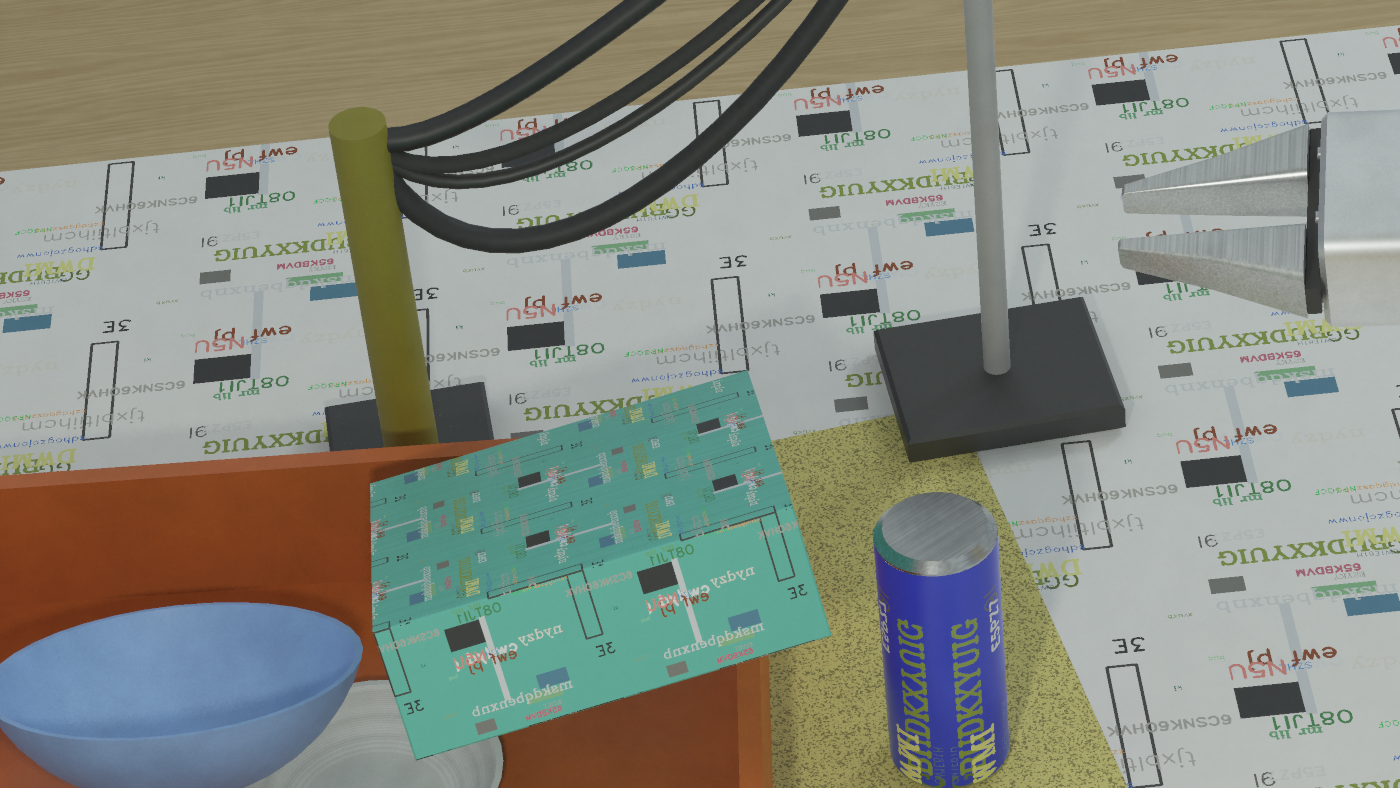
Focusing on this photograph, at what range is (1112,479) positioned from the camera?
6.433 ft

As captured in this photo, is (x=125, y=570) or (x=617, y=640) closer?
(x=617, y=640)

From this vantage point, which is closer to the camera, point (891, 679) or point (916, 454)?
point (891, 679)

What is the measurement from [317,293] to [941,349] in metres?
0.337

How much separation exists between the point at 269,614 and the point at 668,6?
196.7cm

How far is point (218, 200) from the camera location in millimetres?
2205

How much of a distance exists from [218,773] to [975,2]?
492 millimetres

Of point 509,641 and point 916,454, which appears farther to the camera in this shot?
point 916,454

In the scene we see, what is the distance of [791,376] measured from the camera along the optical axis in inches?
80.46

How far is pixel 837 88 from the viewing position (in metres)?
2.237

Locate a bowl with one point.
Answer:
[178, 694]

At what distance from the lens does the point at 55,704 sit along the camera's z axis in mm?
1828

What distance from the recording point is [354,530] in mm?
1926

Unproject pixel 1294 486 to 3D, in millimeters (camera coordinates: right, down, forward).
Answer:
(282, 44, 1945)

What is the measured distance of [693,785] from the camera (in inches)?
71.56

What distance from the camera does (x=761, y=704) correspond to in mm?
1754

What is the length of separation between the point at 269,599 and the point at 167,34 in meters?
1.932

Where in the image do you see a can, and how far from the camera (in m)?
(942, 639), 1.744 m

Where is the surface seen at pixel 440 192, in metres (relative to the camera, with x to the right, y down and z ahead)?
(-0.139, -0.108, 2.193)
